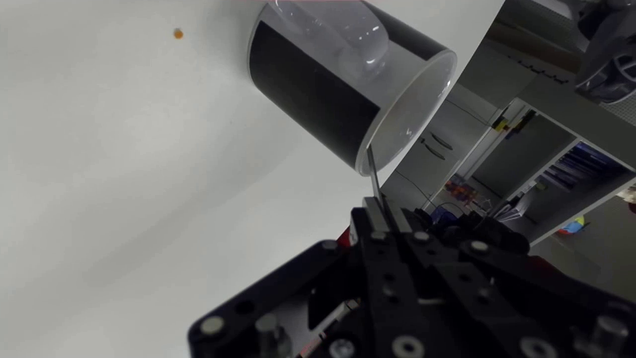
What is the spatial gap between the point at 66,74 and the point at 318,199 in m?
0.39

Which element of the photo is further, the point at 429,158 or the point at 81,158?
the point at 429,158

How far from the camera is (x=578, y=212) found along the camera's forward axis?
7.063ft

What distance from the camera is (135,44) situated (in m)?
0.16

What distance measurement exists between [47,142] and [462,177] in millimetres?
2949

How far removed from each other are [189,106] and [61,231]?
10.4cm

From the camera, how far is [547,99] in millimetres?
2061

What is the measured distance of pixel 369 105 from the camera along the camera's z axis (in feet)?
0.59

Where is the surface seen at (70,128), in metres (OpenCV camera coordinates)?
(-0.116, -0.024, 0.162)

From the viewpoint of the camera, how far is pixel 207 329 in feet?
0.27

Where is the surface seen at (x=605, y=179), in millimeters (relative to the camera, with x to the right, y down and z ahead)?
(1749, 3, 2035)

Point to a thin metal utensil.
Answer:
(373,175)

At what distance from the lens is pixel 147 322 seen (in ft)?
1.18

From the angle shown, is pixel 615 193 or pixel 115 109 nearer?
pixel 115 109

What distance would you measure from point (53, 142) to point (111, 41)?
0.06m

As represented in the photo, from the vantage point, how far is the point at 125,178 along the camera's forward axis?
8.16 inches

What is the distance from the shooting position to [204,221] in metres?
0.31
